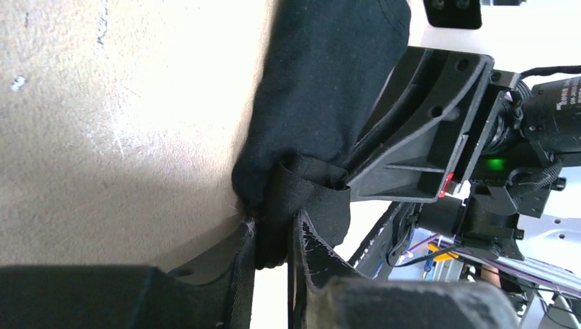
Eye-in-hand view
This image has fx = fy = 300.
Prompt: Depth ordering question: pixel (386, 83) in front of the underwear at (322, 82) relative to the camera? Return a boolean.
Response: false

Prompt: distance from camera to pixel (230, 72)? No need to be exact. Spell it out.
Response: twelve centimetres

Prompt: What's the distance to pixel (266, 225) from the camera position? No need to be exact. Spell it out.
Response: fourteen centimetres

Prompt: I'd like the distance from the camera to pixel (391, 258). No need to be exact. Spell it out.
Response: forty-three centimetres

